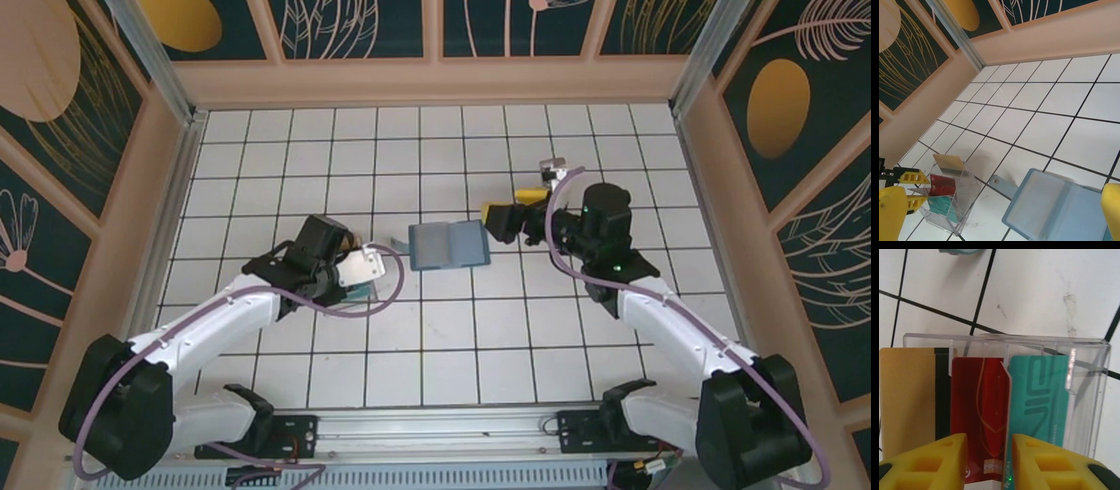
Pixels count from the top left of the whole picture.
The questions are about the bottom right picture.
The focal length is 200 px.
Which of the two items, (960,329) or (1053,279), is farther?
(960,329)

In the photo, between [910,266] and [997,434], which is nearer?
[997,434]

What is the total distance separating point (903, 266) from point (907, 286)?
0.070 ft

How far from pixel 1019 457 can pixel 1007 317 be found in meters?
0.113

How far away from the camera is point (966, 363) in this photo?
0.113 metres

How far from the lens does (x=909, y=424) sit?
0.406 ft

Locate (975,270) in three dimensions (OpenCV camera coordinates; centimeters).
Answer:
(-2.0, -8.2, 16.5)

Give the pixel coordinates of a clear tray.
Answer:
(1002, 338)

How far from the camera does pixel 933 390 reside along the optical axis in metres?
0.129

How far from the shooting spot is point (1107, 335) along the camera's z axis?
132mm

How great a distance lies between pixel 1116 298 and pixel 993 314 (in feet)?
0.281

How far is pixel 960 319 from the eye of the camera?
6.98 inches

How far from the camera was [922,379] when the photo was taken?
0.124 meters

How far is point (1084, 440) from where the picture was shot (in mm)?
141

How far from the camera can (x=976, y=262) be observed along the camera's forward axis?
0.163 m

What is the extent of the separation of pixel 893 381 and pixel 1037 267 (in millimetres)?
125

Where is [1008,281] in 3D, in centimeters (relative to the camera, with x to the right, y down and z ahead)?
(0.7, -6.8, 15.4)

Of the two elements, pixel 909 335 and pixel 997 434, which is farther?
pixel 909 335
